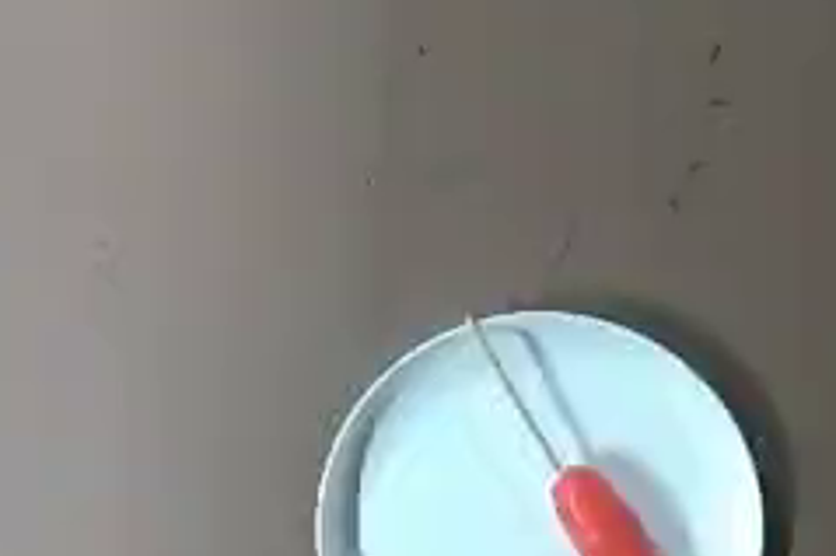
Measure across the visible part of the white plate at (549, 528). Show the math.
Actual size ~ 18.4 cm
Opposite edges: (316, 528), (764, 528)
Size in pixels = 764 - 316 = 448 px
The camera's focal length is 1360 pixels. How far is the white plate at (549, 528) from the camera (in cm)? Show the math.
Distance = focal length * actual size / size in pixels = 1360 * 18.4 / 448 = 55.9 cm
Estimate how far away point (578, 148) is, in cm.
54.8
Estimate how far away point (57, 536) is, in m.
0.593
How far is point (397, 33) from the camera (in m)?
0.546
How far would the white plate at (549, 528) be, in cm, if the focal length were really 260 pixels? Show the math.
Distance = focal length * actual size / size in pixels = 260 * 18.4 / 448 = 10.7 cm
